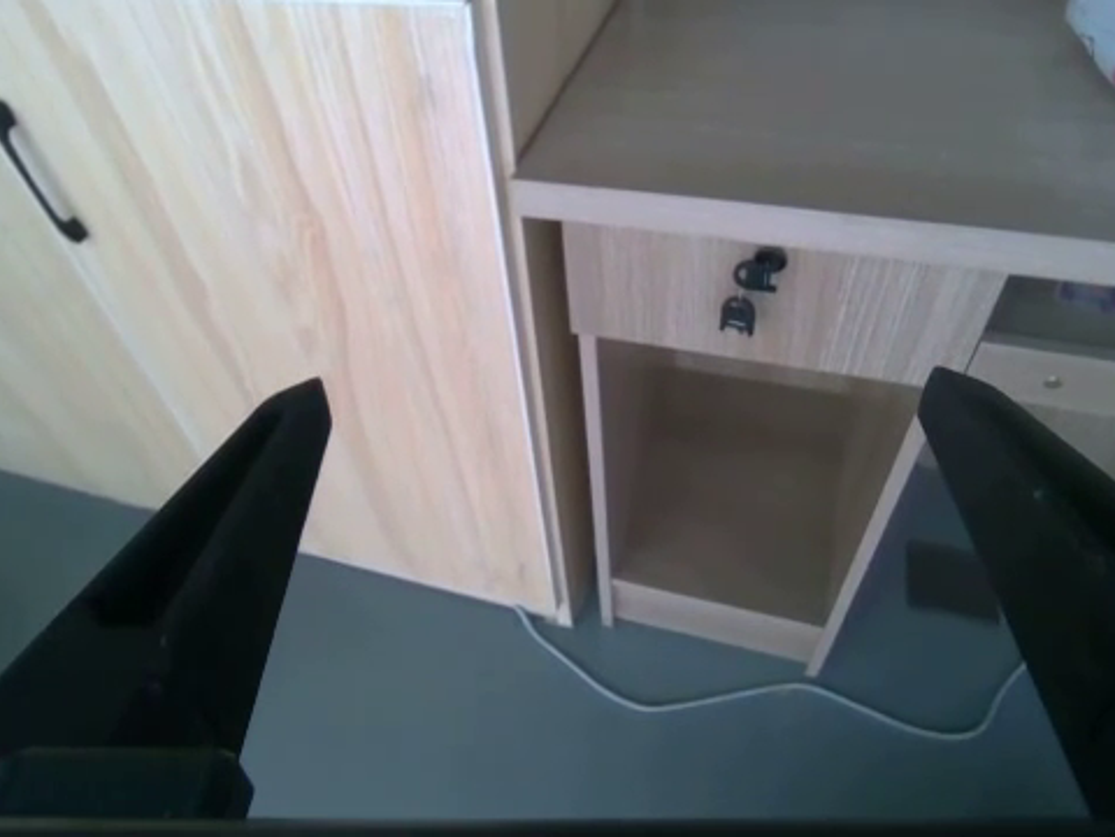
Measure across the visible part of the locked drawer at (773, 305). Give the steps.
Physical span ≈ 28.9 cm
Endpoints: (568, 280), (981, 332)
Apparent span = √((981 − 568)² + (332 − 280)²) = 416 px
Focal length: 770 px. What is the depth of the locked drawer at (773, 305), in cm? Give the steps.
Distance = focal length × physical span ÷ apparent span = 770 × 28.9 ÷ 416 = 53.5 cm
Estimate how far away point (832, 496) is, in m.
0.989
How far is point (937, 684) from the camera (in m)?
0.963
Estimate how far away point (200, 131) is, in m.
0.541
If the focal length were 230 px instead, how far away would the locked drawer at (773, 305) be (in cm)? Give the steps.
Distance = focal length × physical span ÷ apparent span = 230 × 28.9 ÷ 416 = 16.0 cm
